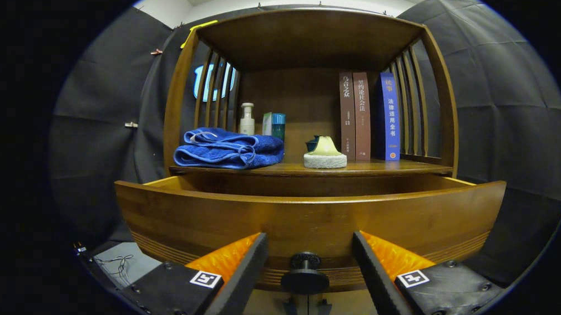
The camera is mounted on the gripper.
Can you tell how far the small white pump bottle located at 247,119 is from the camera? 52.0 centimeters
I need the actual distance from the blue book located at 389,117 to the small white pump bottle located at 247,119, not the on-screen one. 39.1 centimeters
What depth does the camera see the wide brown wooden drawer located at 308,217 at? 14.0 centimeters
Can you tell how far the folded blue towel located at 227,149 is from the camera? 29.3 centimeters
